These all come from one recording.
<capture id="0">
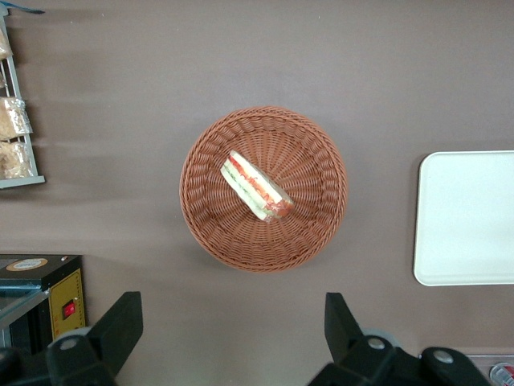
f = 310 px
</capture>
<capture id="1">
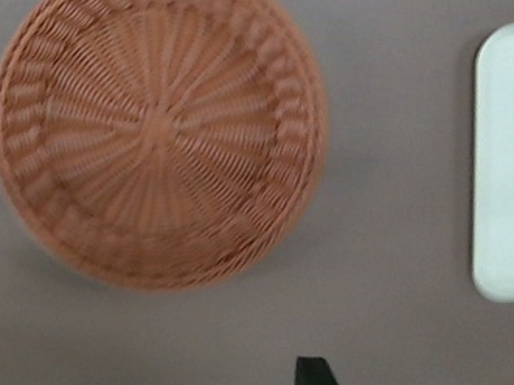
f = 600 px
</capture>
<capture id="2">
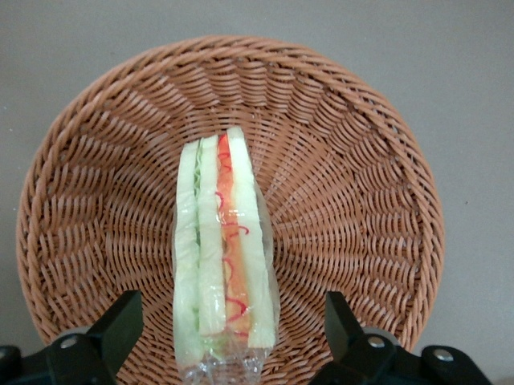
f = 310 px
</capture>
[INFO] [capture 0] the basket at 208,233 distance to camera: 22.7 inches
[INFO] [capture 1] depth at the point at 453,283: 25.2 inches
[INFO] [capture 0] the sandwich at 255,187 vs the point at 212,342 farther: The point at 212,342
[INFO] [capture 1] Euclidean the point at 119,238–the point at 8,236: 4.5 inches
